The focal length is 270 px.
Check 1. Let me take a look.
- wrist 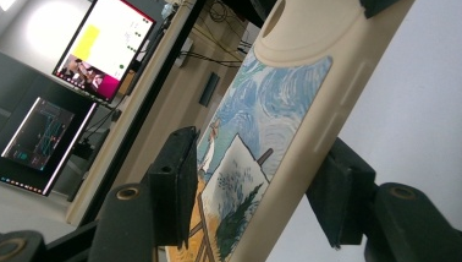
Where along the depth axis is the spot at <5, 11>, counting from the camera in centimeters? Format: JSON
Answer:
{"result_cm": 248}
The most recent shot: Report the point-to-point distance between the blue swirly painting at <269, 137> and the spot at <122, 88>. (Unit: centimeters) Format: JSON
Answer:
{"result_cm": 185}
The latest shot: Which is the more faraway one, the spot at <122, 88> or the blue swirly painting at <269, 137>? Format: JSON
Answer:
{"result": "spot at <122, 88>"}
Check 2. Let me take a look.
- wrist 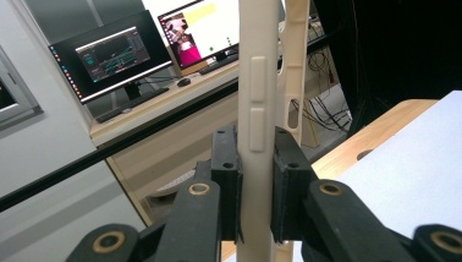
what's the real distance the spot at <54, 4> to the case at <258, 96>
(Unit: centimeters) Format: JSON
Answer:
{"result_cm": 201}
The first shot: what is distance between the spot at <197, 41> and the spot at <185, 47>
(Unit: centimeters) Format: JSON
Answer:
{"result_cm": 10}
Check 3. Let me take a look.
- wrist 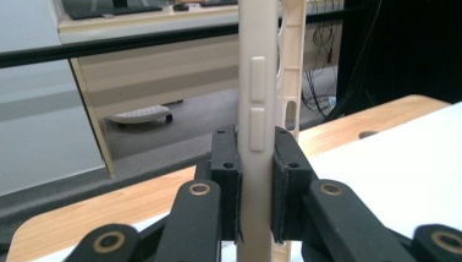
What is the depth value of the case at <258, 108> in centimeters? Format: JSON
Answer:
{"result_cm": 8}
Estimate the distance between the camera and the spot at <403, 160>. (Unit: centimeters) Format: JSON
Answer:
{"result_cm": 38}
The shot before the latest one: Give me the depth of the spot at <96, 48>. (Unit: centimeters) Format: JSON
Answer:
{"result_cm": 150}
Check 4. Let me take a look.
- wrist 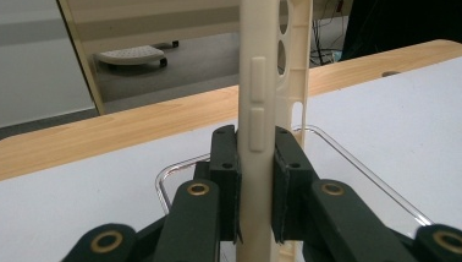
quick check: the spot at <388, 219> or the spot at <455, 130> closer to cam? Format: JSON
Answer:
{"result": "spot at <388, 219>"}
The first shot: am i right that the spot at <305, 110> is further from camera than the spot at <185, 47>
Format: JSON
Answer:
{"result": false}
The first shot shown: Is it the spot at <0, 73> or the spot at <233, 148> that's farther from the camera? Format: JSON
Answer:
{"result": "spot at <0, 73>"}
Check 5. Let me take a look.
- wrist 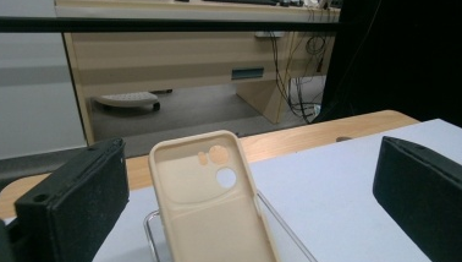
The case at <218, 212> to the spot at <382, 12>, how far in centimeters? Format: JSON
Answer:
{"result_cm": 145}
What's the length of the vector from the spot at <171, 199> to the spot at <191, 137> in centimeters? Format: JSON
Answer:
{"result_cm": 5}
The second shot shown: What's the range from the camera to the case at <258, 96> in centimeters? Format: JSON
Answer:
{"result_cm": 8}
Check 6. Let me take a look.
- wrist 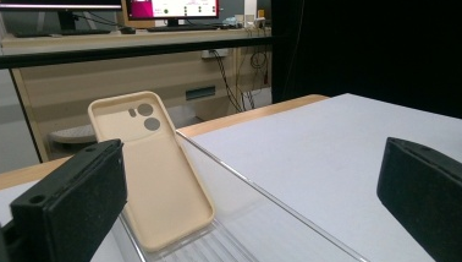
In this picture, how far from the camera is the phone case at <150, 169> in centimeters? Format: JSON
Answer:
{"result_cm": 27}
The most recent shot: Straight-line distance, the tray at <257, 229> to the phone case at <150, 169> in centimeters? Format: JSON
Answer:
{"result_cm": 13}
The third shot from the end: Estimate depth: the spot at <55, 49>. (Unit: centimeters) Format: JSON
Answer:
{"result_cm": 105}
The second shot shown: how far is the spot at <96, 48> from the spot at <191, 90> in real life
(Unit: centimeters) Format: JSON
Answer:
{"result_cm": 64}
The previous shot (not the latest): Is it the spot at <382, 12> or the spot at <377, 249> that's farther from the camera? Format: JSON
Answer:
{"result": "spot at <382, 12>"}
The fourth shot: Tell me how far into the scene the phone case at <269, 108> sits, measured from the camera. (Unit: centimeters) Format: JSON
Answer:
{"result_cm": 8}
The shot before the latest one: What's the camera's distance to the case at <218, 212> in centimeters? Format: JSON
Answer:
{"result_cm": 22}
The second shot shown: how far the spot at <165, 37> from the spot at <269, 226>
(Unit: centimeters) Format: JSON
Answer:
{"result_cm": 174}
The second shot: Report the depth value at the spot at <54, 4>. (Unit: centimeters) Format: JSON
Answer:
{"result_cm": 158}
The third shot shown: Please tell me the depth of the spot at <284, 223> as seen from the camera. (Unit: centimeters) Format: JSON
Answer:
{"result_cm": 8}
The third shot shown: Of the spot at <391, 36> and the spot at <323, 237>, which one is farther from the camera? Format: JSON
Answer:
{"result": "spot at <391, 36>"}
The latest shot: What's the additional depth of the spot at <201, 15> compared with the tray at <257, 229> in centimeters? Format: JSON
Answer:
{"result_cm": 153}
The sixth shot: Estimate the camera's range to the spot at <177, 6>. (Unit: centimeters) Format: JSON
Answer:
{"result_cm": 172}
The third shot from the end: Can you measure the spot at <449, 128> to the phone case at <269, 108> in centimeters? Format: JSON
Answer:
{"result_cm": 30}
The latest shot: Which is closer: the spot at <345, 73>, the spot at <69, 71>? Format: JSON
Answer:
{"result": "spot at <69, 71>"}
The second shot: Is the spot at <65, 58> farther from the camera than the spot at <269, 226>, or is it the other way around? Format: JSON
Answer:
{"result": "spot at <65, 58>"}
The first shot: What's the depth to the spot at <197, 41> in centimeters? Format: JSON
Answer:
{"result_cm": 153}
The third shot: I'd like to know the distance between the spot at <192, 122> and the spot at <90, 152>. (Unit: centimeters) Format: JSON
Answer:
{"result_cm": 74}
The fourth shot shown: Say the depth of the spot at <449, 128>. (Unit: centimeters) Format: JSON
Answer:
{"result_cm": 29}
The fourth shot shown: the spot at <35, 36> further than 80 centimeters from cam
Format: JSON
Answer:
{"result": true}
